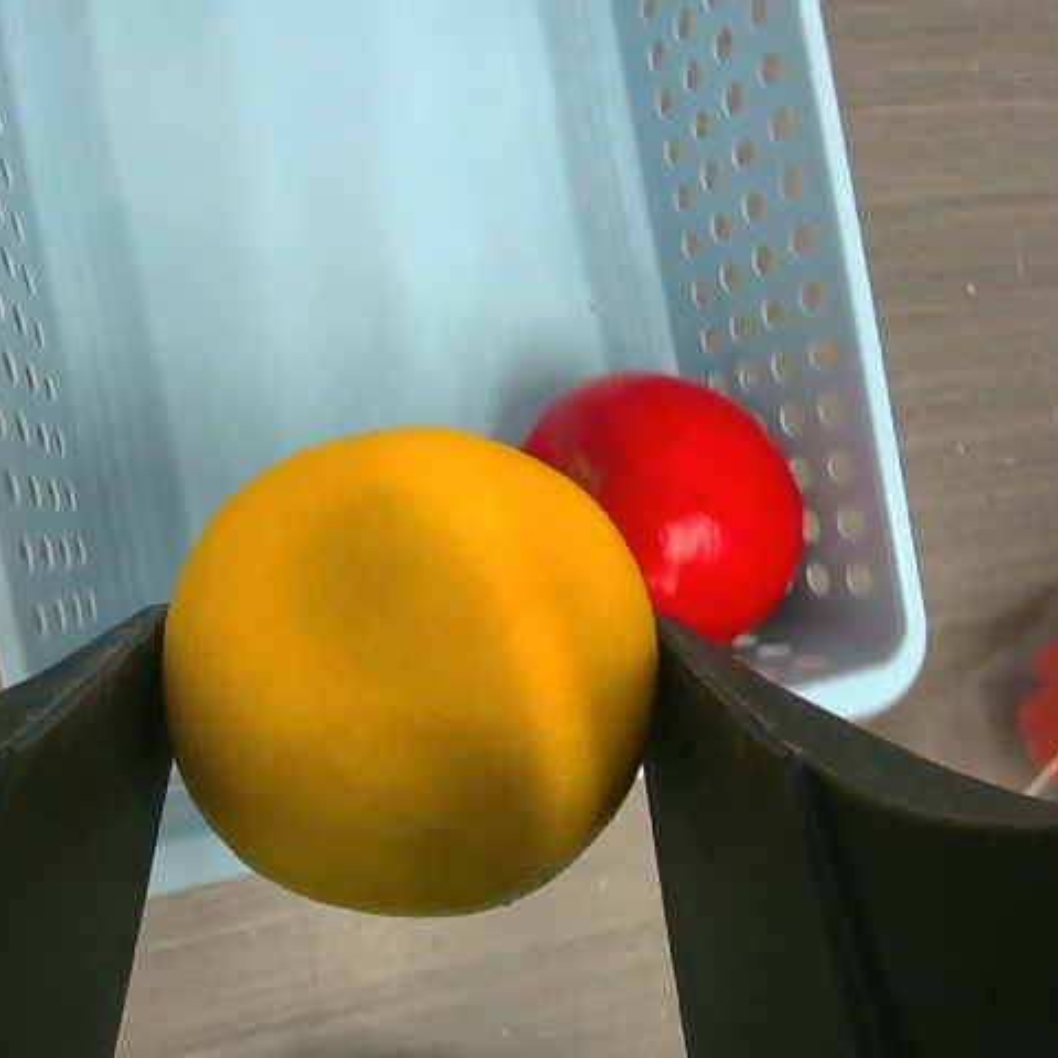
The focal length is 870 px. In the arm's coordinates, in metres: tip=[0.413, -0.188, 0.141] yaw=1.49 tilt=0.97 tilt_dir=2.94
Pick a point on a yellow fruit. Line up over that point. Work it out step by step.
Yellow fruit: pixel (411, 655)
Spot straight below the gripper: (402, 631)
Gap right in the image ≈ -0.006 m
Gap up in the image ≈ -0.001 m
Image right, in the arm's axes = (cos(yaw), sin(yaw)) = (cos(1.49), sin(1.49)) = (0.081, 0.997)
Image up, in the arm's axes = (-sin(yaw), cos(yaw)) = (-0.997, 0.081)
Move = gap right × image right + gap up × image up = -0.006 × (0.081, 0.997) + (-0.001) × (-0.997, 0.081) = (0.001, -0.006) m
Goal = tip + move = (0.413, -0.188) + (0.001, -0.006) = (0.414, -0.194) m
Length of the move = √(0.001² + (-0.006)²) = 0.006 m
Lined up to begin with (within 0.02 m)? 0.006 < 0.02, so yes
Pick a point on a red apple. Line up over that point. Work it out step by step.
Red apple: pixel (691, 479)
Spot straight below the gripper: (402, 631)
Gap right in the image ≈ 0.079 m
Gap up in the image ≈ 0.036 m
Image right, in the arm's axes = (cos(yaw), sin(yaw)) = (cos(1.49), sin(1.49)) = (0.081, 0.997)
Image up, in the arm's axes = (-sin(yaw), cos(yaw)) = (-0.997, 0.081)
Move = gap right × image right + gap up × image up = 0.079 × (0.081, 0.997) + 0.036 × (-0.997, 0.081) = (-0.029, 0.082) m
Goal = tip + move = (0.413, -0.188) + (-0.029, 0.082) = (0.384, -0.106) m
Length of the move = √((-0.029)² + 0.082²) = 0.087 m
Lined up to begin with (within 0.02 m)? 0.087 ≥ 0.02, so no
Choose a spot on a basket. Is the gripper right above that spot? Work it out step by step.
Basket: pixel (221, 236)
Spot straight below the gripper: (402, 631)
Gap right in the image ≈ -0.037 m
Gap up in the image ≈ 0.114 m
Image right, in the arm's axes = (cos(yaw), sin(yaw)) = (cos(1.49), sin(1.49)) = (0.081, 0.997)
Image up, in the arm's axes = (-sin(yaw), cos(yaw)) = (-0.997, 0.081)
Move = gap right × image right + gap up × image up = -0.037 × (0.081, 0.997) + 0.114 × (-0.997, 0.081) = (-0.117, -0.028) m
Goal = tip + move = (0.413, -0.188) + (-0.117, -0.028) = (0.296, -0.216) m
Length of the move = √((-0.117)² + (-0.028)²) = 0.120 m
Lined up (within 0.02 m)? 0.120 ≥ 0.02, so no
